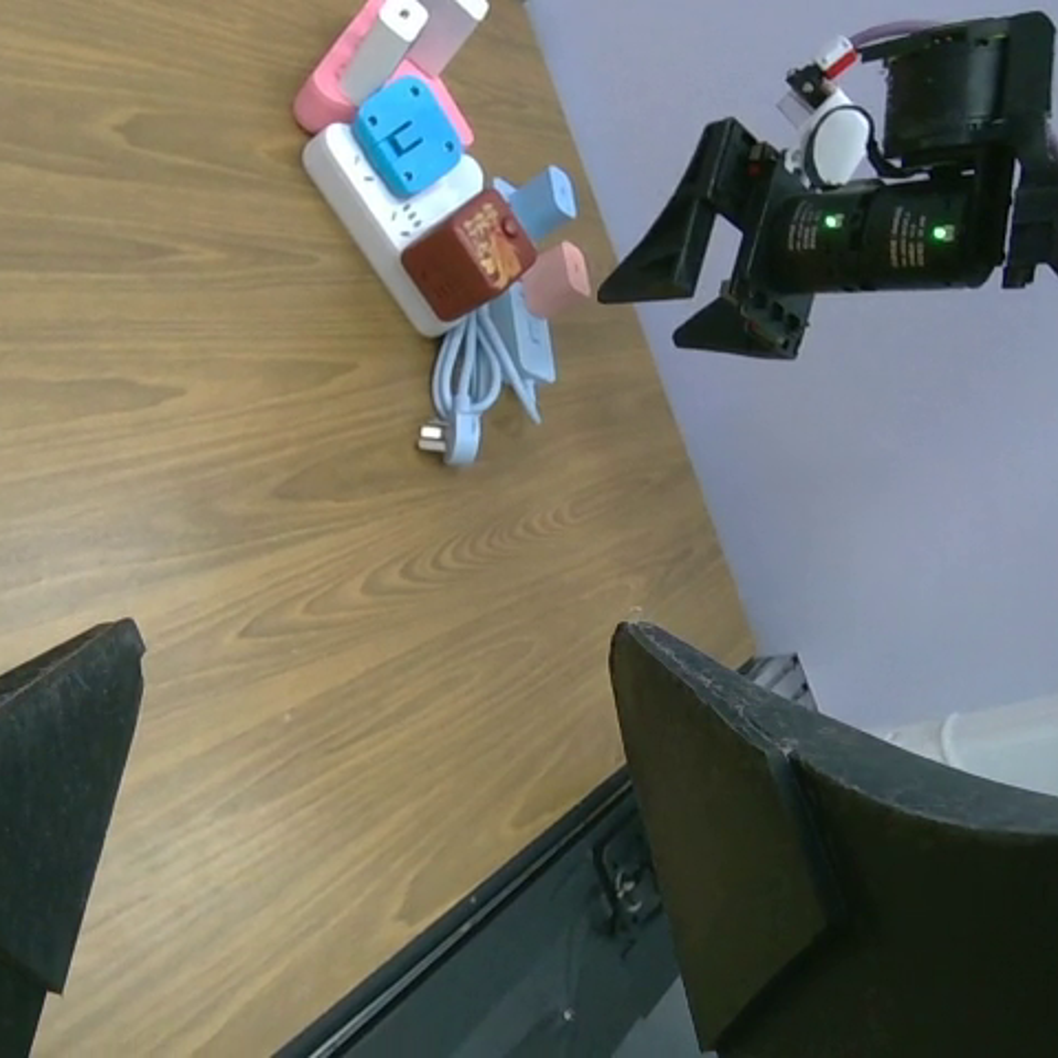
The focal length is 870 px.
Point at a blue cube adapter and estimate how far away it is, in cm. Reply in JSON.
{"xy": [411, 137], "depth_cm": 55.1}
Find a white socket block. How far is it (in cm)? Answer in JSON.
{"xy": [360, 186], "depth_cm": 55.0}
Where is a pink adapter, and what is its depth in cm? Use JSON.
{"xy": [349, 78], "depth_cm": 54.7}
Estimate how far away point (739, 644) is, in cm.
82.5
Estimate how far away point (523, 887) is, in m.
0.527
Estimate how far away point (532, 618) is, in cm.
60.7
